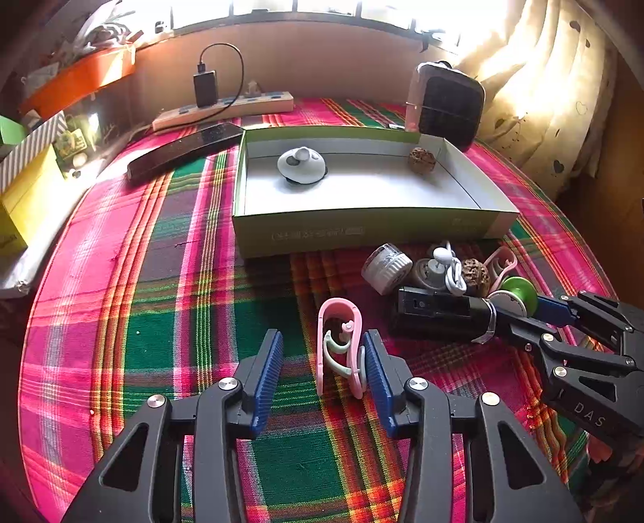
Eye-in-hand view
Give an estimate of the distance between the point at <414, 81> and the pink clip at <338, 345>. 13.6 inches
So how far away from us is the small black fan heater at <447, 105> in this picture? 9.9 inches
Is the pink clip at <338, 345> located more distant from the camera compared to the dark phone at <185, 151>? no
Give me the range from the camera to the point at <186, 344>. 4.7 inches
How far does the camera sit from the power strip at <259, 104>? 13.2 inches
